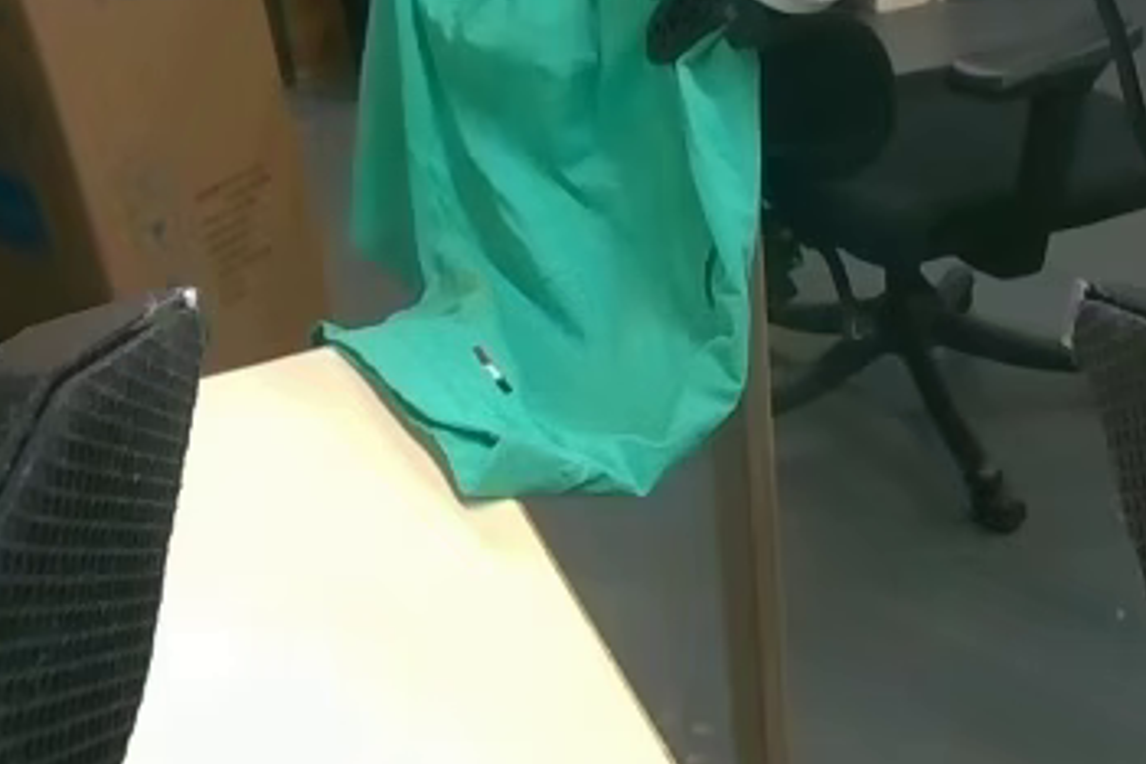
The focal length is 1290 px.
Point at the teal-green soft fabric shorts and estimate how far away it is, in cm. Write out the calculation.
Location: (566, 177)
Endpoints: (359, 108), (758, 152)
Size in the image = sqrt((758 - 359)**2 + (152 - 108)**2) = 401 px
True size ~ 17.1 cm
Distance from the camera = focal length * true size / size in the image = 1290 * 17.1 / 401 = 55.0 cm
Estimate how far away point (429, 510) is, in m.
0.442
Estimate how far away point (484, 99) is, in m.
0.522
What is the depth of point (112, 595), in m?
0.082
